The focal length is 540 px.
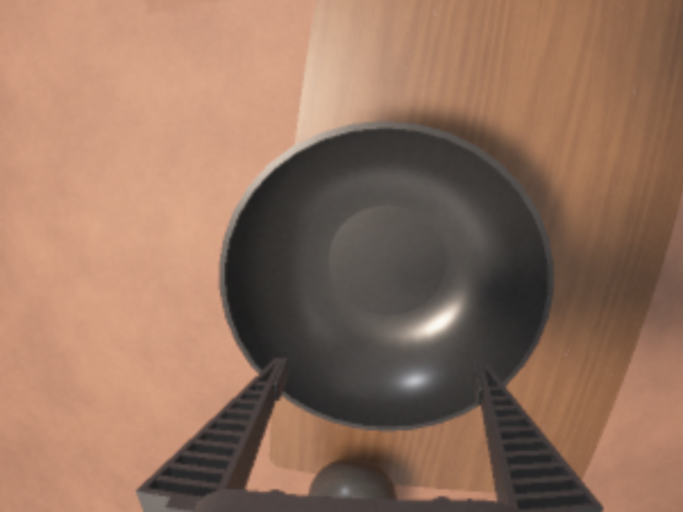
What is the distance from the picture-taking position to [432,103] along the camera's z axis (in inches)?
10.46

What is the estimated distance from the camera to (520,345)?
0.859 ft

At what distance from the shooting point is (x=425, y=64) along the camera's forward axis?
25.9 centimetres

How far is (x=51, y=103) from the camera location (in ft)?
0.94

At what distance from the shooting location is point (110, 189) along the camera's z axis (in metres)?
0.30

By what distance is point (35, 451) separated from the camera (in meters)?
0.39

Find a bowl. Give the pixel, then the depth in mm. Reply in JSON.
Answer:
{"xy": [386, 275], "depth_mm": 295}

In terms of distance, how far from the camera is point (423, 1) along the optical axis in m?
0.25

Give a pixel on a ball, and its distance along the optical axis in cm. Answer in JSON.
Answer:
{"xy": [352, 481], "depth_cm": 30.5}

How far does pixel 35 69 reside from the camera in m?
0.28
